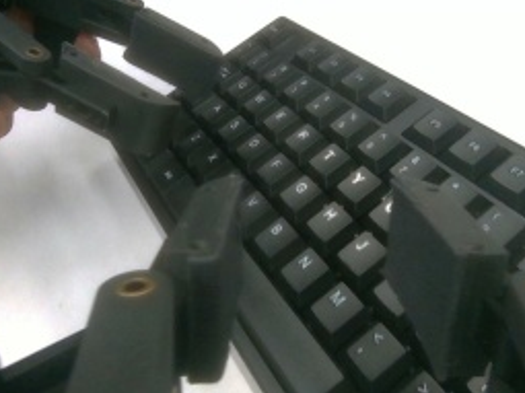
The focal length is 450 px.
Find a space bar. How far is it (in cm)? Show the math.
Location: (305, 371)
Opposite edges: (260, 353), (302, 323)
Size in the image = sqrt((302 - 260)^2 + (353 - 323)^2) = 52 px
Real size ≈ 1.7 cm
Depth = focal length * real size / size in the image = 450 * 1.7 / 52 = 14.7 cm
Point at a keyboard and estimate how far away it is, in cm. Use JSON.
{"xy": [311, 124], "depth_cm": 21.0}
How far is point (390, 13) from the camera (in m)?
0.278
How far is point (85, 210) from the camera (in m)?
0.243
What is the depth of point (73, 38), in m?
0.204
